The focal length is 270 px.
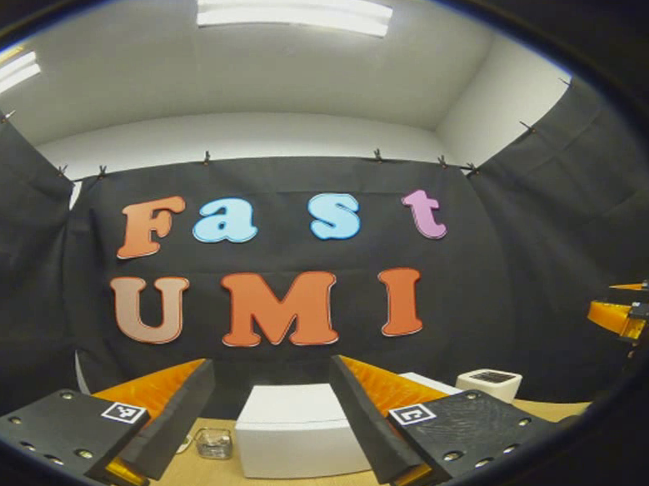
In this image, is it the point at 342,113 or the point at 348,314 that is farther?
the point at 342,113

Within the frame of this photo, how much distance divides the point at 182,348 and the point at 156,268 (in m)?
0.35

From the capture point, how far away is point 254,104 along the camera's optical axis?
216.0 centimetres

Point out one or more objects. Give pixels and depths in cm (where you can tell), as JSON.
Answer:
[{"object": "appliance", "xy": [489, 384]}, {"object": "small clear container", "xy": [213, 442]}, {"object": "white microwave oven", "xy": [295, 442], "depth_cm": 34.5}]

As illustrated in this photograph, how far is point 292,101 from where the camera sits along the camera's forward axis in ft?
7.25

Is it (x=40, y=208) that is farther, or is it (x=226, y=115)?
(x=226, y=115)

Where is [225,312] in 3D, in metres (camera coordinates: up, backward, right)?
(-0.263, -0.806, -0.321)

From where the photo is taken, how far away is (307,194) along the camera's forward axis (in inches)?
45.50

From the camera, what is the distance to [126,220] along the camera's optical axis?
93.7cm

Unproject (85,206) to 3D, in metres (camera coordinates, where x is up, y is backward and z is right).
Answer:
(0.240, -0.943, -1.195)

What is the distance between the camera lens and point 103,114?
1622 millimetres

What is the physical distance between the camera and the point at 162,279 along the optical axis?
0.81m

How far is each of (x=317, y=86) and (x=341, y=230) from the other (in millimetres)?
1839

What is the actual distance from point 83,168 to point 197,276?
79.27 inches

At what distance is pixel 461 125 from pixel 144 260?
298.6cm

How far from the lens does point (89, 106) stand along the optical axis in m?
1.44

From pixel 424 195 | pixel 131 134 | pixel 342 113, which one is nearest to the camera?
pixel 424 195

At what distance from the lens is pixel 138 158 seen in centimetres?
171.6
